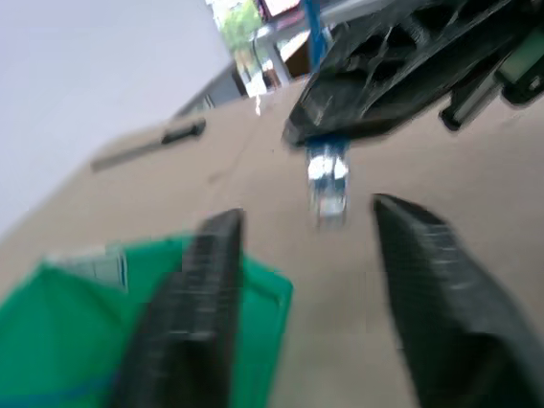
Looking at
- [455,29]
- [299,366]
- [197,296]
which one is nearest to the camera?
[197,296]

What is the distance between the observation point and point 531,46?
0.315ft

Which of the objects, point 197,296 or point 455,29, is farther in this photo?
point 455,29

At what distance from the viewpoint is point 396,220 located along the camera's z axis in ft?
0.278

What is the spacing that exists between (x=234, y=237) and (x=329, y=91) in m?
0.042

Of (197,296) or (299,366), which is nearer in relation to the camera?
(197,296)

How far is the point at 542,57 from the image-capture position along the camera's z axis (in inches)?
3.91

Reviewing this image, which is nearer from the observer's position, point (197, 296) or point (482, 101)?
point (197, 296)

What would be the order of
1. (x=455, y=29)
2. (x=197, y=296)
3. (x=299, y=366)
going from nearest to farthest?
(x=197, y=296)
(x=455, y=29)
(x=299, y=366)

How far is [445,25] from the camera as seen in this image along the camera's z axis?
3.46 inches

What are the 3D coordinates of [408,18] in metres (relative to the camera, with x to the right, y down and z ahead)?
(0.033, -0.045, 0.090)

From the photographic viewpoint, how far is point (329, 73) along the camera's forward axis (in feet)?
0.302

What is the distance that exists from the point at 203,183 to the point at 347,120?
38.2 centimetres

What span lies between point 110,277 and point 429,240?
8.66 inches

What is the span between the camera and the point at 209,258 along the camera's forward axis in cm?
7.3

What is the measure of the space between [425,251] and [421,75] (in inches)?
1.79

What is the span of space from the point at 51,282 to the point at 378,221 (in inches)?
9.75

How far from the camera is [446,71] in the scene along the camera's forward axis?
0.089 metres

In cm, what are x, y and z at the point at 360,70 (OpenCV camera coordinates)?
(2.1, -3.2, 9.0)

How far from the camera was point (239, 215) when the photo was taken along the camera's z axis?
0.093 meters

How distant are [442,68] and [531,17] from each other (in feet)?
0.087

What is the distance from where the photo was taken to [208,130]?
0.611 metres

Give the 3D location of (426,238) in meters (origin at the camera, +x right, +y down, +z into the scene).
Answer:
(0.030, 0.007, 0.073)
